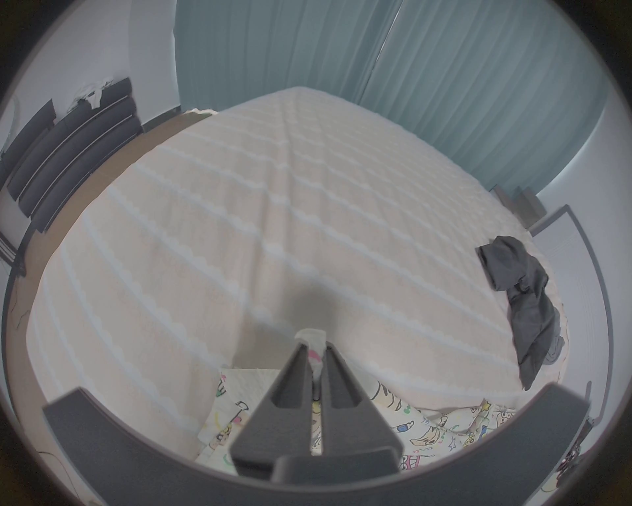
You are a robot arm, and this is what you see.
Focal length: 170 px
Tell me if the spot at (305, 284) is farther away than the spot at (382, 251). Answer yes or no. no
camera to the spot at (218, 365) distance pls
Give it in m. about 0.143 m
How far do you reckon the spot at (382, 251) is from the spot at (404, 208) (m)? about 0.153 m
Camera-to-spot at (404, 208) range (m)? about 0.348 m
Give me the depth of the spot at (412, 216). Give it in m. about 0.342 m
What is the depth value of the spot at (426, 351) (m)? about 0.204 m
